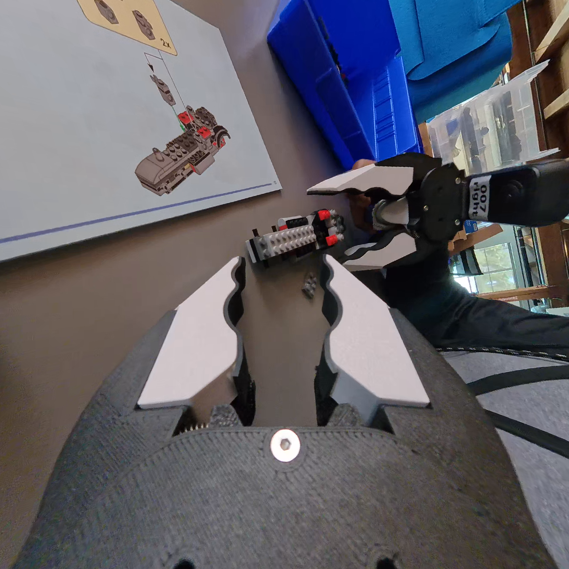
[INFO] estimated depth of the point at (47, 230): 8.5 centimeters.
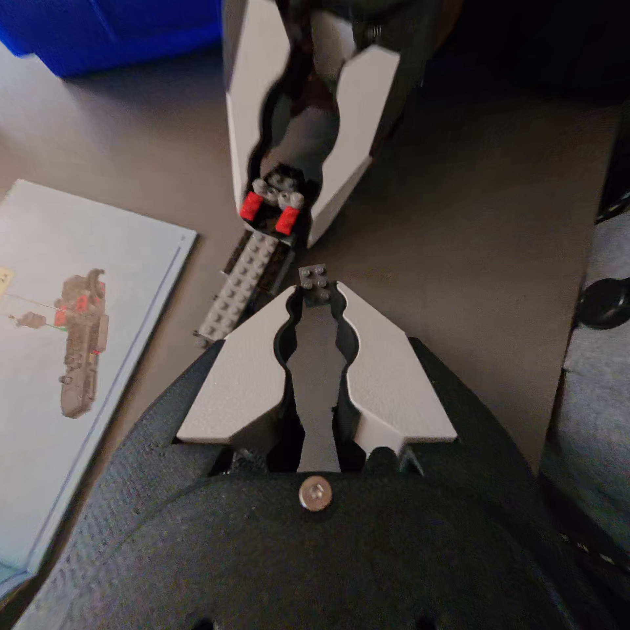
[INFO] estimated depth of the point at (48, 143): 18.9 centimeters.
